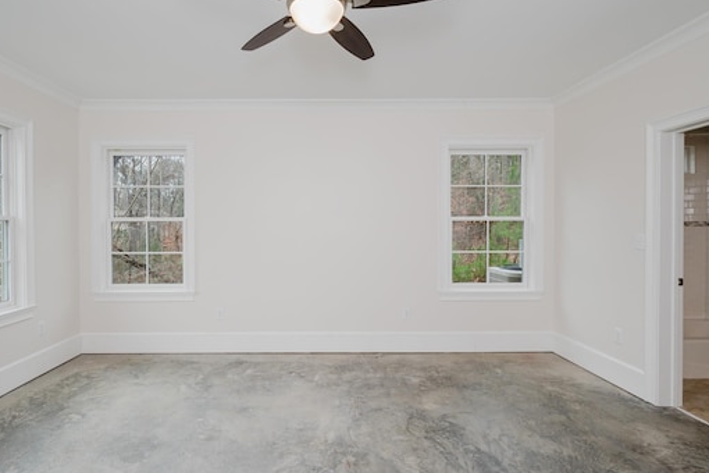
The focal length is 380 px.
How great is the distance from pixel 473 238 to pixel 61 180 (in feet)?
13.9

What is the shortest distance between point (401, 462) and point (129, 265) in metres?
3.47

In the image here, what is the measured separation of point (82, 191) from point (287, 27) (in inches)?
127

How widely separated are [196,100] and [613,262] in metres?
4.23

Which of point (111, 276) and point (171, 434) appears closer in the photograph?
point (171, 434)

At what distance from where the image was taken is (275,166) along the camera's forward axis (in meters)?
4.03

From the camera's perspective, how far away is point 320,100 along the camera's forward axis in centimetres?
396

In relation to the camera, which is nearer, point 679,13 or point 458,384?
point 679,13

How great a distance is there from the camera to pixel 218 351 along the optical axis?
3.98m

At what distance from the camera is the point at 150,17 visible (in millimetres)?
2452

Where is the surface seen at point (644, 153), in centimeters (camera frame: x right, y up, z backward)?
(225, 64, -300)

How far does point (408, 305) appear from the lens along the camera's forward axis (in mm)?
4045

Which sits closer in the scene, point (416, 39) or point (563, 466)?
point (563, 466)

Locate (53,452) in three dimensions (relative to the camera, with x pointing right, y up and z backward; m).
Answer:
(-1.78, -1.28, -2.19)

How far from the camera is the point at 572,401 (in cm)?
289

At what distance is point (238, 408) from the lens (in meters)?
2.76

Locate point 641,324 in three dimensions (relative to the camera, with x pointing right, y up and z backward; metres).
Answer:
(2.26, -0.70, -3.00)

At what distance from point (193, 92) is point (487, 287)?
3604 millimetres

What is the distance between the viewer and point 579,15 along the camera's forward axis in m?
2.47

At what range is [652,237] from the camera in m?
2.91

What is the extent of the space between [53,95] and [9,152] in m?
0.70

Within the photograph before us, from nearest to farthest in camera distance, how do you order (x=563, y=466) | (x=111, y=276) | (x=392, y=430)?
(x=563, y=466) → (x=392, y=430) → (x=111, y=276)

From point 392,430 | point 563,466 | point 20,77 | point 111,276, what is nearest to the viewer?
point 563,466
